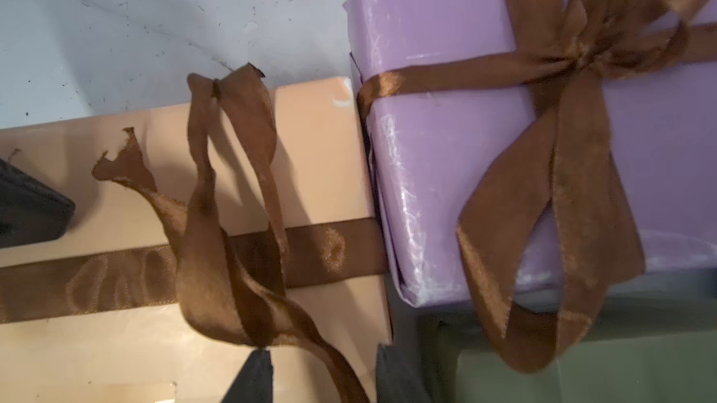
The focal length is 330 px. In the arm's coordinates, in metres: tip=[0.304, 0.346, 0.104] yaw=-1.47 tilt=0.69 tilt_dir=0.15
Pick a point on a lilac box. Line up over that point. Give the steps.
Lilac box: at (700, 134)
Going straight down, the gripper lands at: (322, 359)
Gap right in the picture ≈ 0.122 m
Gap up in the picture ≈ 0.066 m
Picture right, in the arm's axes = (cos(yaw), sin(yaw)) = (cos(-1.47), sin(-1.47)) = (0.101, -0.995)
Picture up, in the arm's axes = (-sin(yaw), cos(yaw)) = (0.995, 0.101)
Move = gap right × picture right + gap up × picture up = 0.122 × (0.101, -0.995) + 0.066 × (0.995, 0.101) = (0.078, -0.115) m
Target = tip + move = (0.304, 0.346) + (0.078, -0.115) = (0.382, 0.231) m
Length of the move = √(0.078² + (-0.115)²) = 0.139 m
Already lined up (within 0.02 m)? 0.139 ≥ 0.02, so no
